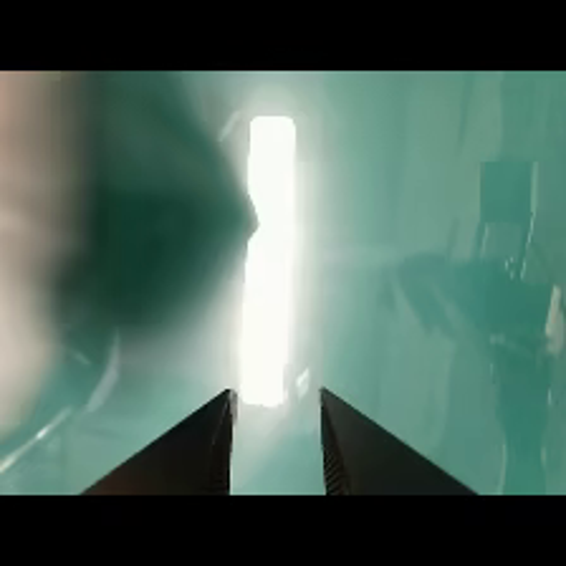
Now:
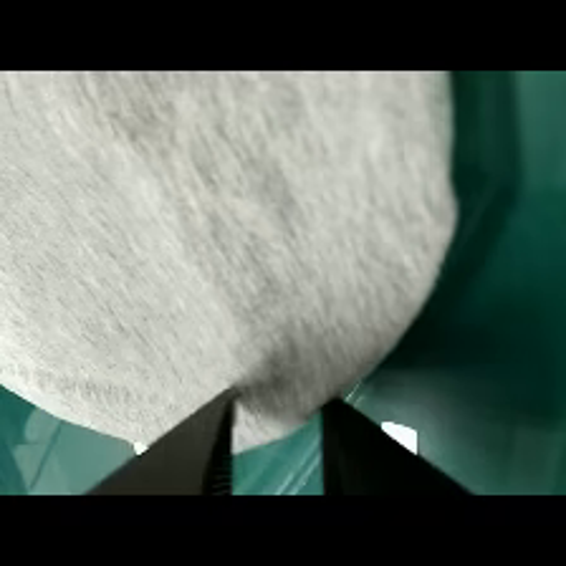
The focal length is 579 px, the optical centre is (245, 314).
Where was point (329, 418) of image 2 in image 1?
on the gripper
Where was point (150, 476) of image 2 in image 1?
on the gripper
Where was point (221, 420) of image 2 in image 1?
on the gripper
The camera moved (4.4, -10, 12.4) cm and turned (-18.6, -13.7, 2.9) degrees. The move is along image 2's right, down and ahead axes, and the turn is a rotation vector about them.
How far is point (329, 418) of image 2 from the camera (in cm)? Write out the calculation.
Same point in image 1: it moves with the camera, so can't triangulate
Depth by eye ≈ 14.7 cm
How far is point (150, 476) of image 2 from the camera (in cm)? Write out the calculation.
Same point in image 1: it moves with the camera, so can't triangulate
Depth by eye ≈ 11.2 cm
